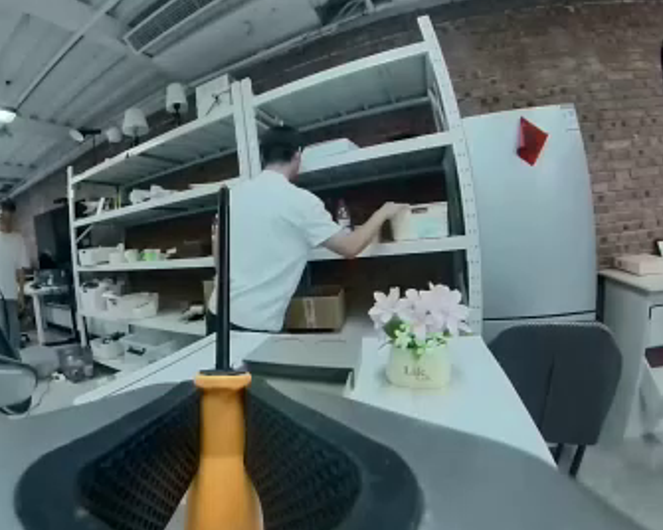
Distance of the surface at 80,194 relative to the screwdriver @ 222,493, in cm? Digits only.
322.8
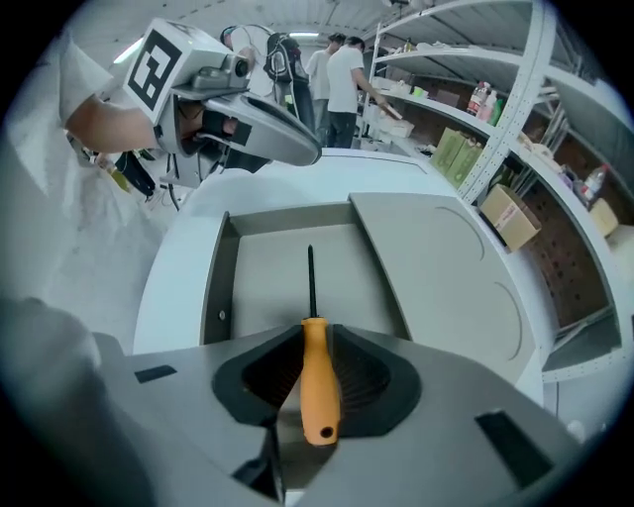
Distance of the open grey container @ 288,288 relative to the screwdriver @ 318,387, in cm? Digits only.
8.6
